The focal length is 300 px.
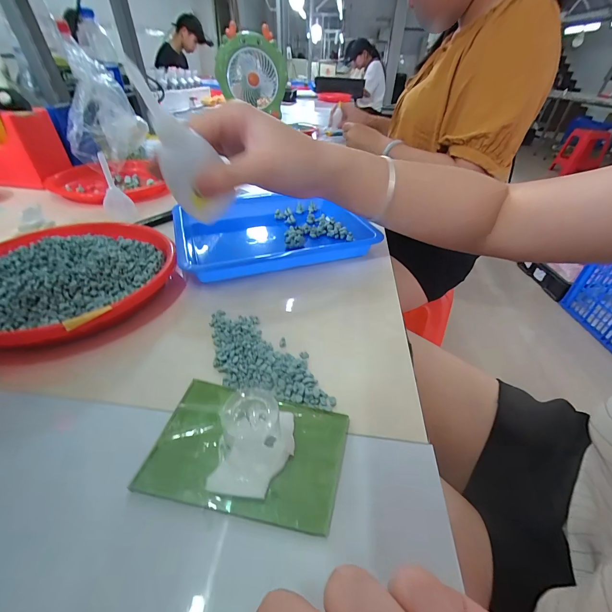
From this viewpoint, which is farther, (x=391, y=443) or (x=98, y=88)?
(x=98, y=88)

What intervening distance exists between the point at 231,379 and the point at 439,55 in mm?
795

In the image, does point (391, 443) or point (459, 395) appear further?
point (459, 395)

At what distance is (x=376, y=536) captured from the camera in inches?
5.55

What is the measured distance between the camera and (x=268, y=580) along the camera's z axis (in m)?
0.129

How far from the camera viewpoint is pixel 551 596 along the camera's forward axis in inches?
6.95

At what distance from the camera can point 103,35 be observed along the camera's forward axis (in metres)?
0.749

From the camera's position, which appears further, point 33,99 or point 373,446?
point 33,99

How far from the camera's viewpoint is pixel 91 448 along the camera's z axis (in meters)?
0.169

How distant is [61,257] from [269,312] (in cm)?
21.5

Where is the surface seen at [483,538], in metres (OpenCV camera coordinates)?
(0.148, 0.194, 0.250)

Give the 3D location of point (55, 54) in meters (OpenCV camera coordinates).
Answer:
(-0.467, -0.468, 0.557)

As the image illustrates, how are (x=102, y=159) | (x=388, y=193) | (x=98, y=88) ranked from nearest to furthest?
1. (x=388, y=193)
2. (x=102, y=159)
3. (x=98, y=88)

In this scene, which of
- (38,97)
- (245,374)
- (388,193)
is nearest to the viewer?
(245,374)

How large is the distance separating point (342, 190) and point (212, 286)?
0.150 meters

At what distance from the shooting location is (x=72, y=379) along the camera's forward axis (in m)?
0.206

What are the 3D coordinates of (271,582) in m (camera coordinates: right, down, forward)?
(-0.015, 0.119, 0.129)

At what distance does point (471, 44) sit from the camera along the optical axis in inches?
21.77

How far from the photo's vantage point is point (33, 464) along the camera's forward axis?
0.160m

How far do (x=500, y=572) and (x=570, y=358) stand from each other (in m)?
1.519

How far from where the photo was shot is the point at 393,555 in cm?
13.4

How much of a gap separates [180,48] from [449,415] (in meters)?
2.826

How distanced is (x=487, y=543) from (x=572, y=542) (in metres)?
0.066
